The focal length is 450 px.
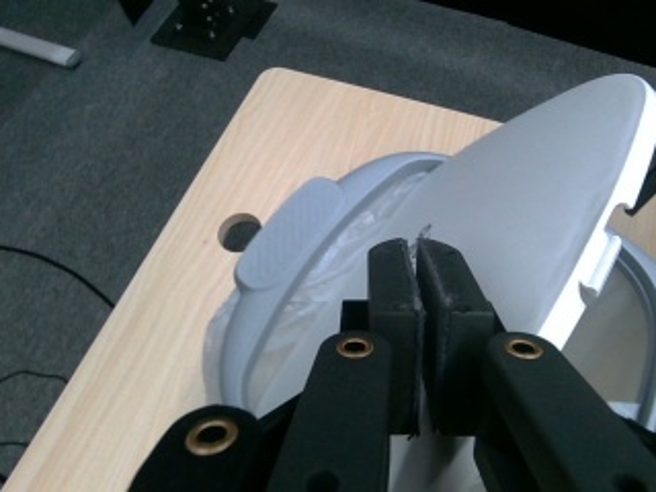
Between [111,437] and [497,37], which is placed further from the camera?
[497,37]

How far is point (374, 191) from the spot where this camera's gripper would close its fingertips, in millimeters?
117

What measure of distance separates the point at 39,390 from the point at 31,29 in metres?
1.407

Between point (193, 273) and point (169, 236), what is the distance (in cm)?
5.9

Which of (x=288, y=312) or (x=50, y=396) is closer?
(x=288, y=312)

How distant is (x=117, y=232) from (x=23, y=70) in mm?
840

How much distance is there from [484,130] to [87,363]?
51.7cm

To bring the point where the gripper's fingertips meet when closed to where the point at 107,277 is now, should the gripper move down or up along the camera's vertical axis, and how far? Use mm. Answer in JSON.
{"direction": "down", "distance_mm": 80}

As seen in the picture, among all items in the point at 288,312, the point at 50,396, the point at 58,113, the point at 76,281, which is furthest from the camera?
the point at 58,113

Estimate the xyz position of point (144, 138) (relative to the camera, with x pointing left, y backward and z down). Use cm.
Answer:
(59.1, -150.6, -35.0)

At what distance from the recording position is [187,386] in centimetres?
44.4

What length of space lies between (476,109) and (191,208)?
1.178m

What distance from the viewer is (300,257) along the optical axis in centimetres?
21.1

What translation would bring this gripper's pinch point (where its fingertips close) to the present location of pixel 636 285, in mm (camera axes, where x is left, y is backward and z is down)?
(-128, -88, 12)

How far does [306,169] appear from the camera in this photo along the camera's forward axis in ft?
1.802

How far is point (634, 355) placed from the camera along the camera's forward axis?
20.1 centimetres

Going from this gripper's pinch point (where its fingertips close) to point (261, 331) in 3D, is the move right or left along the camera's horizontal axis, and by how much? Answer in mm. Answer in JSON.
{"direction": "left", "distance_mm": 49}

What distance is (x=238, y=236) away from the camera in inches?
20.95

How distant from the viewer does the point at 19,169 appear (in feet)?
4.915

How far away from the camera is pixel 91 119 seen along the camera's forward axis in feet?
5.131

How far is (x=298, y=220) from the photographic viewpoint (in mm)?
219

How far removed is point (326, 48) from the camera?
64.03 inches

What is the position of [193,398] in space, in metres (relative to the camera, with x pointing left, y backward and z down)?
(0.127, -0.438, 0.146)

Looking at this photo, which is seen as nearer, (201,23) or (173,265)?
(173,265)

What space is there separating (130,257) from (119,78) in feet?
2.379

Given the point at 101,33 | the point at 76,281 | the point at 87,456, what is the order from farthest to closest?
1. the point at 101,33
2. the point at 76,281
3. the point at 87,456

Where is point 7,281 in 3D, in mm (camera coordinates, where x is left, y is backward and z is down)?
(883, -1318, 99)
